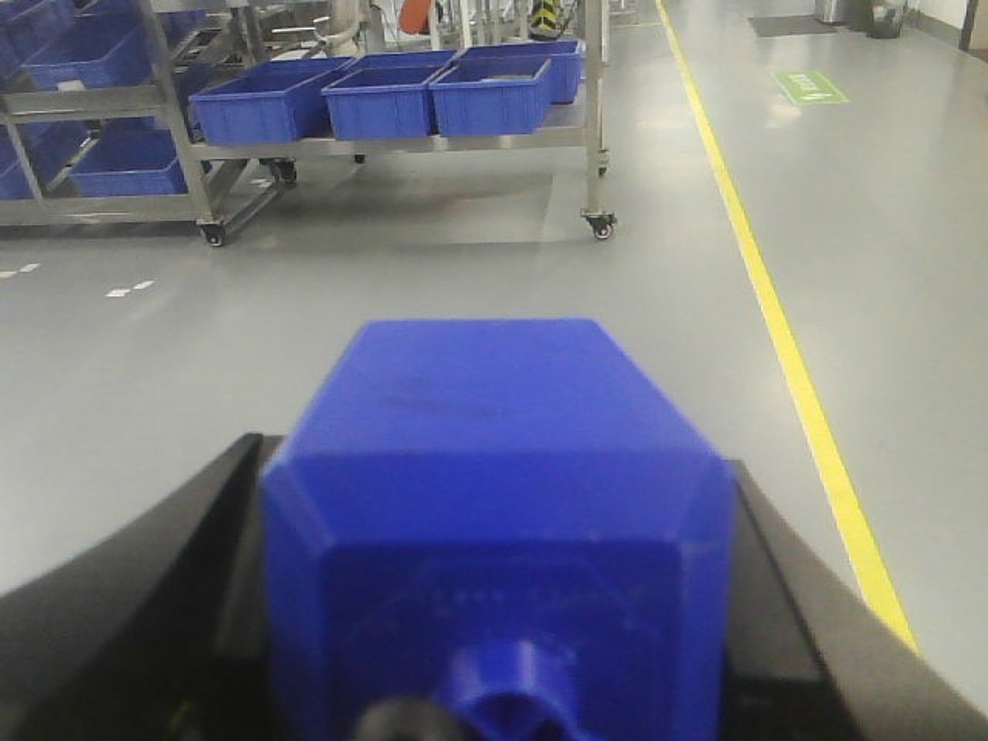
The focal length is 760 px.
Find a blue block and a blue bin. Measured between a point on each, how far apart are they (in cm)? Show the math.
Blue block: pixel (499, 516), depth ~ 7.3 cm
Blue bin: pixel (485, 96), depth ~ 243.4 cm
Difference across the image ~ 77.5 cm
Depth difference = 243.4 - 7.3 = 236.1 cm
Total distance = sqrt(difference across the image**2 + depth difference**2) = sqrt(77.5**2 + 236.1**2) = 248.5 cm
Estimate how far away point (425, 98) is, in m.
2.470
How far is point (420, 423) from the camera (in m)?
0.086
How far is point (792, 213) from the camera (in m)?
2.645
